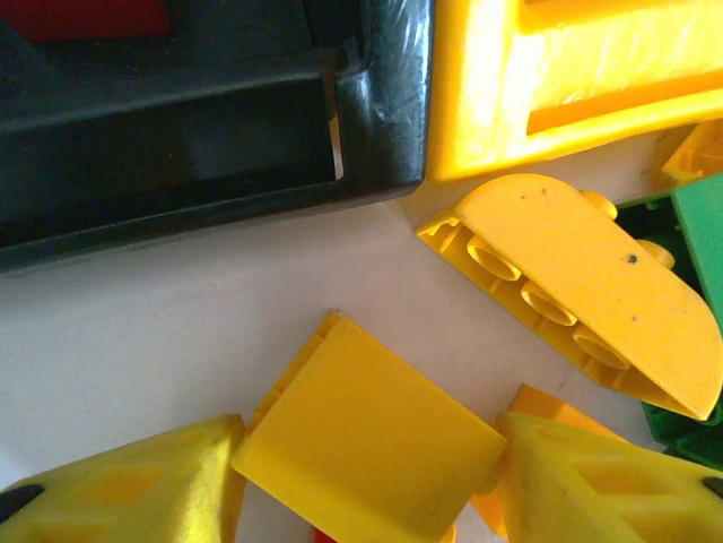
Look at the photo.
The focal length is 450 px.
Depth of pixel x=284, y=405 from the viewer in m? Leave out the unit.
0.077
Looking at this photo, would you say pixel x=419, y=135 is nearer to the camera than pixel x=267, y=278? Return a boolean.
True
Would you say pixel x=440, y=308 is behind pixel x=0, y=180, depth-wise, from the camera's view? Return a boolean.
True
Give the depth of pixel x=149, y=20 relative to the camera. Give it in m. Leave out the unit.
0.098
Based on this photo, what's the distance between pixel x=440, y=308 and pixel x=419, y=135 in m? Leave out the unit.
0.052
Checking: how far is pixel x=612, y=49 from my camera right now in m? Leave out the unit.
0.072
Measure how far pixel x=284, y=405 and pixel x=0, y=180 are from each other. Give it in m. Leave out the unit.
0.055
